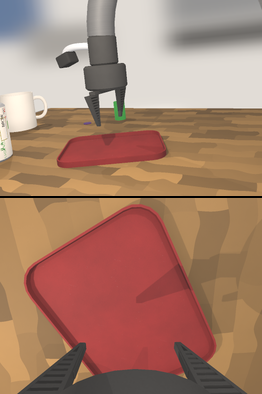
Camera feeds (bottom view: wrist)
As for pixel column 96, row 365 and pixel column 198, row 232, the farther away is pixel column 96, row 365.
The Euclidean distance from pixel column 258, row 275 to the tray at column 122, row 295 measures 6 inches.
A string stretched from pixel column 91, row 310 to pixel column 96, row 365 would measure 3 inches.
The camera is separated from pixel column 258, row 275 by 7 inches.
Of pixel column 173, row 211 and pixel column 8, row 361, the one sitting further away is pixel column 8, row 361.
